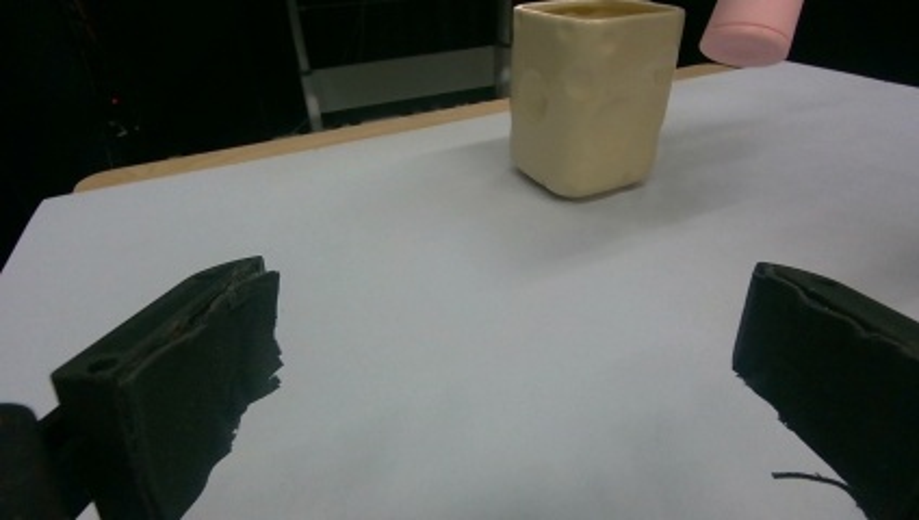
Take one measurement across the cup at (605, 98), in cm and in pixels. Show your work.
Real size ≈ 9.6 cm
Opposite edges: (512, 98), (666, 98)
Size in pixels = 666 − 512 = 154 px
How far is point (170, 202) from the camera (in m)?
0.334
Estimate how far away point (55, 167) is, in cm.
114.9
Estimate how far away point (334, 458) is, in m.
0.168
